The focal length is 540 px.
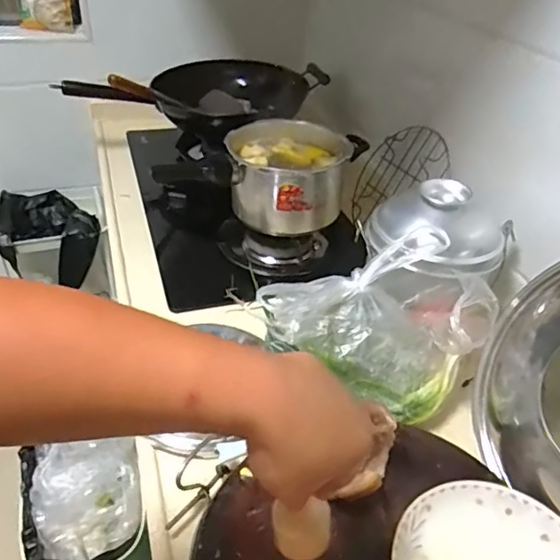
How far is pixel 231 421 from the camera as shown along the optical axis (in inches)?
12.52

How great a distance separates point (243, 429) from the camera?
0.323 meters

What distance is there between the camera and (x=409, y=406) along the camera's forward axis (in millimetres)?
681

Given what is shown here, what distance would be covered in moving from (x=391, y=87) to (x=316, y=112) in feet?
1.608

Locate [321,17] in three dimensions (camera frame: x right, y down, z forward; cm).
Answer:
(12.5, -78.2, 160.9)

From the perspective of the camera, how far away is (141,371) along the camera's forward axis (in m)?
0.300

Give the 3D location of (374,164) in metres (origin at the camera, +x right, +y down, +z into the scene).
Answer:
(0.196, -0.237, 1.107)

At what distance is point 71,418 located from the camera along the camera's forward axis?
0.302 meters

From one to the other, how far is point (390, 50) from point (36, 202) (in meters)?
1.127

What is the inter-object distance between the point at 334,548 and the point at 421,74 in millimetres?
1451

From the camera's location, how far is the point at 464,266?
0.714 m

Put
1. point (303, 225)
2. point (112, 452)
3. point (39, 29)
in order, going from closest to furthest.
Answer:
1. point (112, 452)
2. point (303, 225)
3. point (39, 29)

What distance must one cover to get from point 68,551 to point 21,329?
1.832ft

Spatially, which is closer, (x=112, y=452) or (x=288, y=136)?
(x=112, y=452)

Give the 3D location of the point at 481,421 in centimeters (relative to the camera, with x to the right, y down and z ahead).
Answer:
(25.9, 18.1, 68.4)

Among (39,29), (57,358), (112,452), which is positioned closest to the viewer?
(57,358)

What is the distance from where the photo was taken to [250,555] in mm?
527

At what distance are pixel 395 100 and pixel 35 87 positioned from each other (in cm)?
103.6

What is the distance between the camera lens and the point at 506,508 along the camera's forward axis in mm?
563

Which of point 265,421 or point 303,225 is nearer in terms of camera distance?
point 265,421

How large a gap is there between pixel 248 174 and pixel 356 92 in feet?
3.042

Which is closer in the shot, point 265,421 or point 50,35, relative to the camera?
point 265,421

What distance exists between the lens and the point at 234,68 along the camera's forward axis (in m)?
1.405
